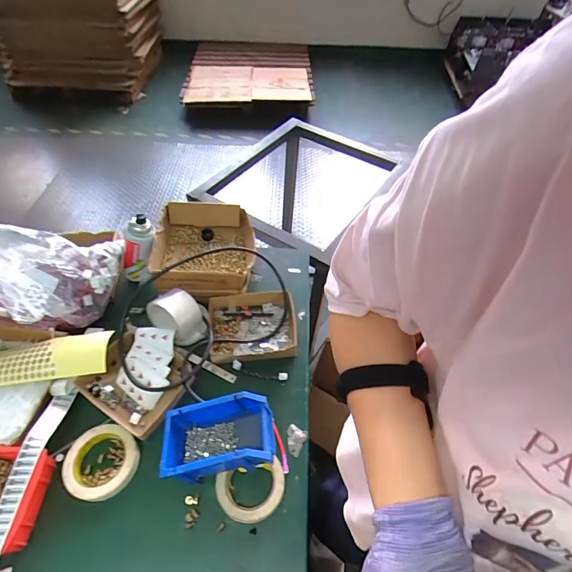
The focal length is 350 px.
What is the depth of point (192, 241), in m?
0.754
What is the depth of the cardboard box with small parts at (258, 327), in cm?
73.4
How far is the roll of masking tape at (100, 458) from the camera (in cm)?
57.8
